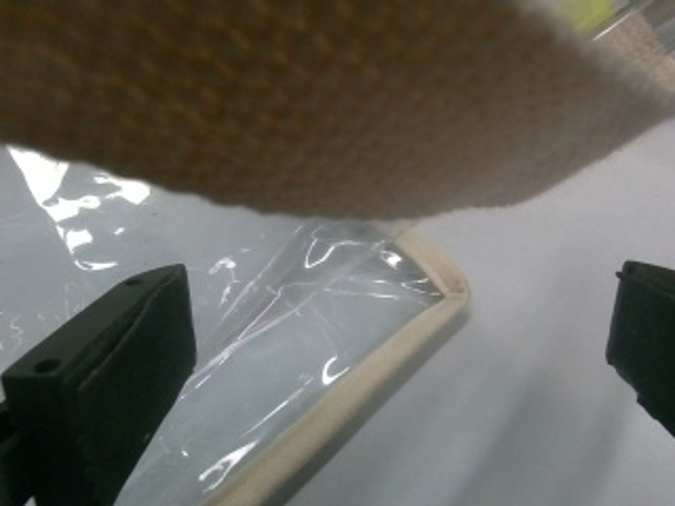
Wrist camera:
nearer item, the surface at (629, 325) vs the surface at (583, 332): The surface at (629, 325).
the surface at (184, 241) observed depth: 18.2 cm.
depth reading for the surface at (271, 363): 15.0 cm.
